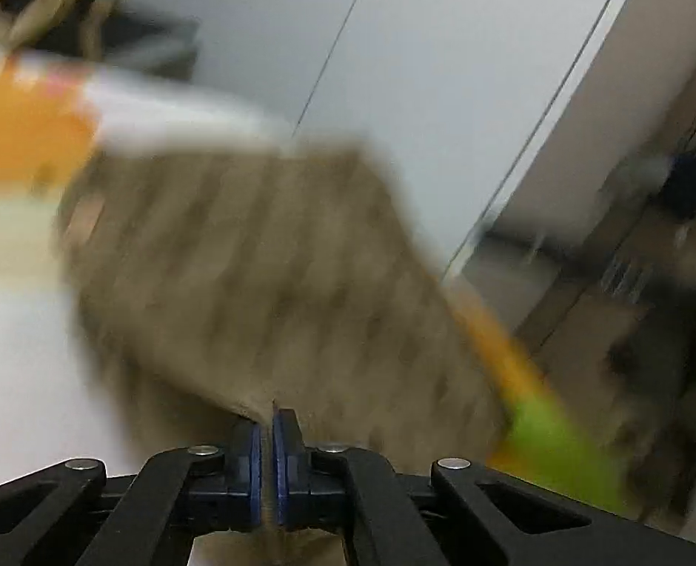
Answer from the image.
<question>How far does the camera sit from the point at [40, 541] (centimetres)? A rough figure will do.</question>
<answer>6 centimetres</answer>
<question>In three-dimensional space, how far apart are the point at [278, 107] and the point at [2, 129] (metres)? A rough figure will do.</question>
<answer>0.67 metres</answer>
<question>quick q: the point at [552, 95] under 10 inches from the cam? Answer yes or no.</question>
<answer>no</answer>
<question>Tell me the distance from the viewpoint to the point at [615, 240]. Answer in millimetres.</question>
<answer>1050 millimetres</answer>
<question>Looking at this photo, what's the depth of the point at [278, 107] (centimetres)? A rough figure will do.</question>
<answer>93 centimetres</answer>
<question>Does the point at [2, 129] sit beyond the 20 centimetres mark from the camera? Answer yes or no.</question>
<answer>yes</answer>
